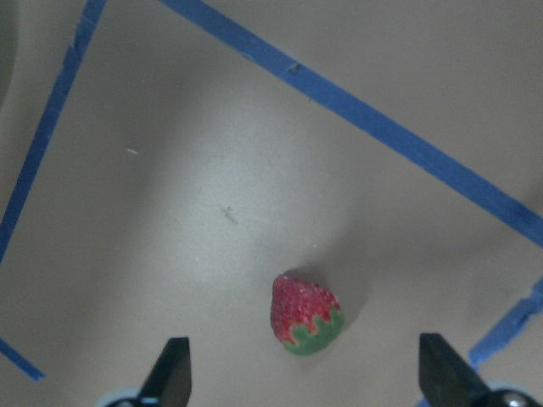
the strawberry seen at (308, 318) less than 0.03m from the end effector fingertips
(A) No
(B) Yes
(B) Yes
